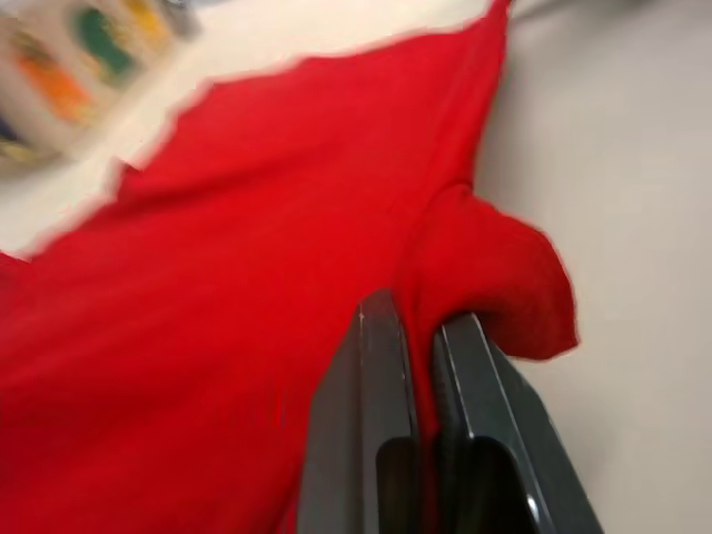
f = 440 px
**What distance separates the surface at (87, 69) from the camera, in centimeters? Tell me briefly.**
The depth of the surface at (87, 69) is 42.8cm.

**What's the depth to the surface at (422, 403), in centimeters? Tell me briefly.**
Looking through the camera, the surface at (422, 403) is about 6.5cm away.

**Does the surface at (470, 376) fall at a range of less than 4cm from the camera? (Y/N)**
N

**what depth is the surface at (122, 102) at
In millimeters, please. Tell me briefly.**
The estimated depth of the surface at (122, 102) from the camera is 461mm.

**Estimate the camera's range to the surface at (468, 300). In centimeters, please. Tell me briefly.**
The estimated depth of the surface at (468, 300) from the camera is 7.0cm.

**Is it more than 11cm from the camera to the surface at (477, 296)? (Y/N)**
N

